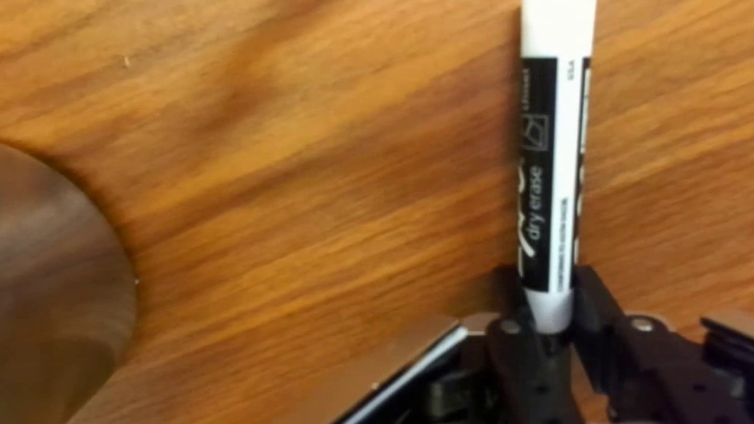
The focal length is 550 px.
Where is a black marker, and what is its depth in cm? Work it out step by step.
Location: (551, 174)
Opposite edges: (519, 160), (583, 161)
Apparent size = sqrt((583 - 519)^2 + (161 - 160)^2) = 64 px
Physical size: about 1.6 cm
Distance from the camera = focal length * physical size / apparent size = 550 * 1.6 / 64 = 13.8 cm
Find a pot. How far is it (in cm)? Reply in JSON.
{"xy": [51, 301], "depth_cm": 12.8}
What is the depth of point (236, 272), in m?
0.168
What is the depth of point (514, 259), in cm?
16.9
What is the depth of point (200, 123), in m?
0.154
